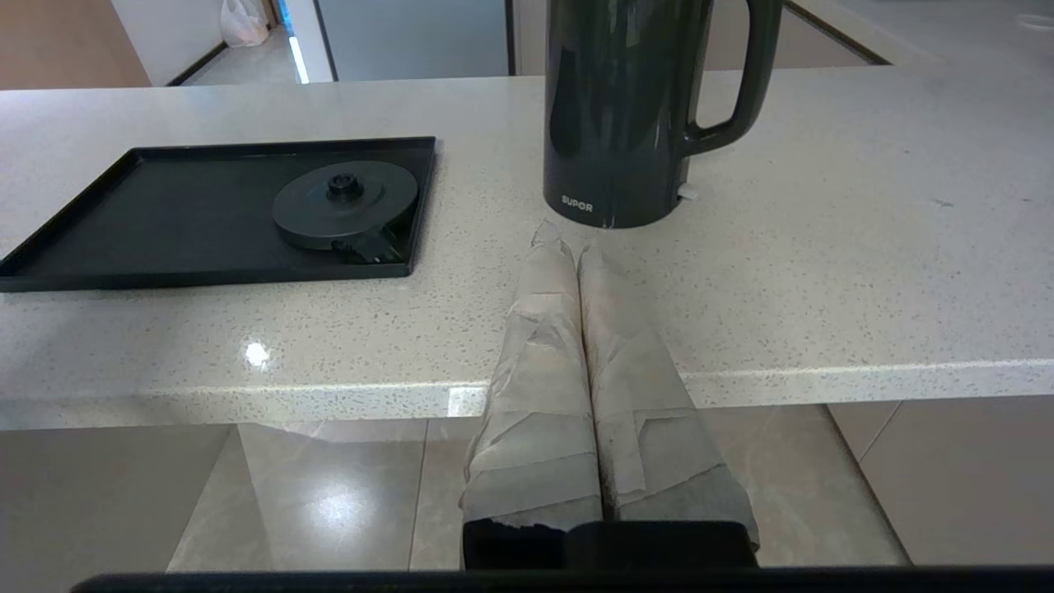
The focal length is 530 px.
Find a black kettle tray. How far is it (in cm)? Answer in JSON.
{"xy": [166, 225], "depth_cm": 48.1}
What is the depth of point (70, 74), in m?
2.200
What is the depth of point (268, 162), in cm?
56.1
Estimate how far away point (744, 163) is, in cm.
56.5
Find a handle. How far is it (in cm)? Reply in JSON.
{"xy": [704, 138], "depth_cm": 44.3}
